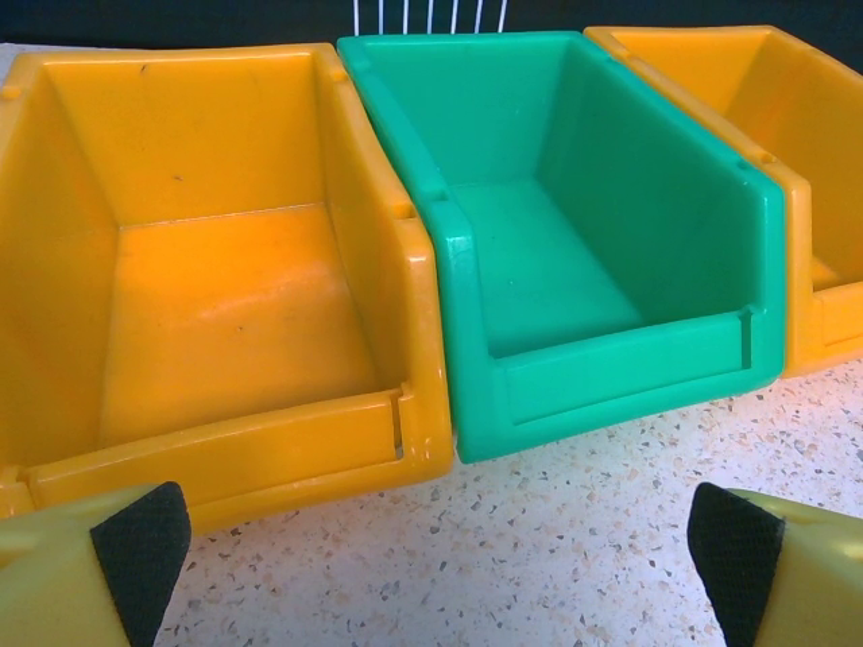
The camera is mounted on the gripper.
<question>In gripper-forward terms, how far away is the yellow bin seen at [220, 317] from the tips in cm?</question>
<answer>Something like 12.8 centimetres.</answer>
<question>Tell me the sideways distance I'd have to cover to line up with the yellow bin seen at [220, 317]. (Unit: cm)</question>
<answer>Should be 9.2 centimetres left.</answer>
